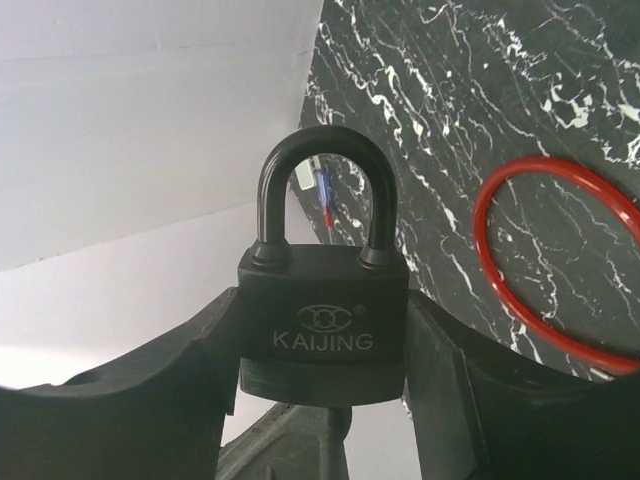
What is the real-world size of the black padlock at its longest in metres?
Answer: 0.089
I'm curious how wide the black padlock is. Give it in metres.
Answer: 0.052
